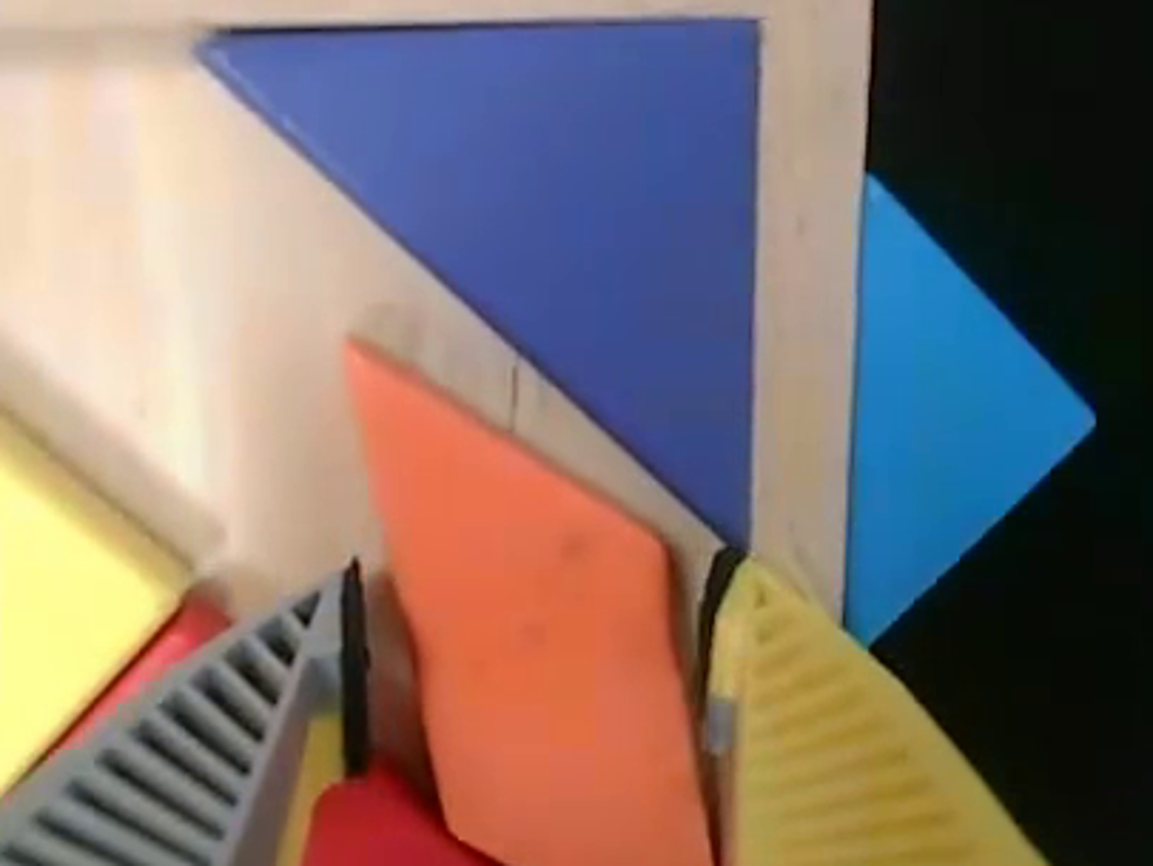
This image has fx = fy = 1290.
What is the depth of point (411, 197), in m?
0.117
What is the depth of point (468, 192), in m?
0.117
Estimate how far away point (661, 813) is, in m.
0.135
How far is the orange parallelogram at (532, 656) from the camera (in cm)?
12.8
